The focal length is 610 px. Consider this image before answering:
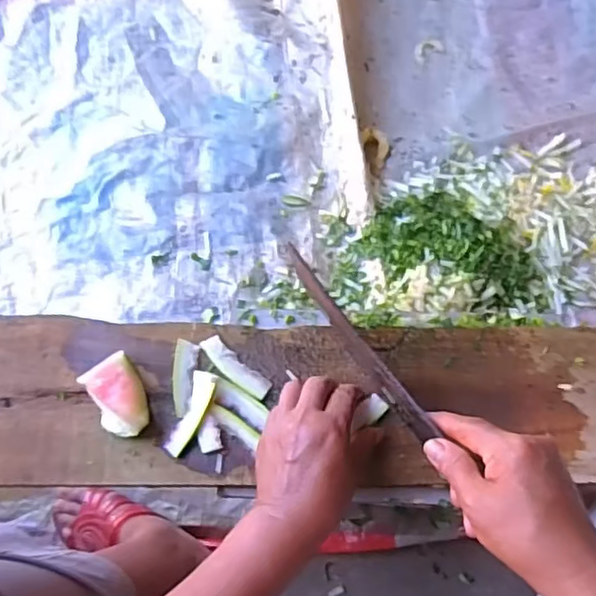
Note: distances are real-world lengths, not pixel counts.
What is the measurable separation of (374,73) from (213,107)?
22.5 cm

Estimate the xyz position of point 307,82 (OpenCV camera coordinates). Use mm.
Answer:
(18, -279, 908)

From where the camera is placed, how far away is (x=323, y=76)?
900mm

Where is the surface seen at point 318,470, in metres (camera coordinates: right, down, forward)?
(0.016, 0.126, 0.424)

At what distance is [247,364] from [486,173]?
453 millimetres

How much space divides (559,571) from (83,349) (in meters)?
0.45

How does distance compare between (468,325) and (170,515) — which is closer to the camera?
(468,325)

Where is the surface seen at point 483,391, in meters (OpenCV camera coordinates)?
(0.164, 0.084, 0.516)

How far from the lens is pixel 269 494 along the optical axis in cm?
43.1

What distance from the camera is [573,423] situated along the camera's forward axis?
48.7cm

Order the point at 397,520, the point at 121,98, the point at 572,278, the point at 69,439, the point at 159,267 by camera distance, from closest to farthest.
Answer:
1. the point at 69,439
2. the point at 397,520
3. the point at 572,278
4. the point at 159,267
5. the point at 121,98

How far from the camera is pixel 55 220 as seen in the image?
90.0 cm

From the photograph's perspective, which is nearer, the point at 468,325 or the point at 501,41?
the point at 468,325

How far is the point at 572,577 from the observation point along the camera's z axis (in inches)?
12.03

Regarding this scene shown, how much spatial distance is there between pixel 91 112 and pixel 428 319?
624mm

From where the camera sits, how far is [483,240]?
0.76 metres

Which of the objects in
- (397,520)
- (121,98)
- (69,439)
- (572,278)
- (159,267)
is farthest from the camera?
(121,98)

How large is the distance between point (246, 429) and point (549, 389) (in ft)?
0.86

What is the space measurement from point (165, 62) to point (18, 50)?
0.727 feet

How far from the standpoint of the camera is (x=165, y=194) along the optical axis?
0.89m

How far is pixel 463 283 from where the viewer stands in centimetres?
73.4

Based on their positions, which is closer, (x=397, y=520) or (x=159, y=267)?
(x=397, y=520)

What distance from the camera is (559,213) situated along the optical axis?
0.79 meters
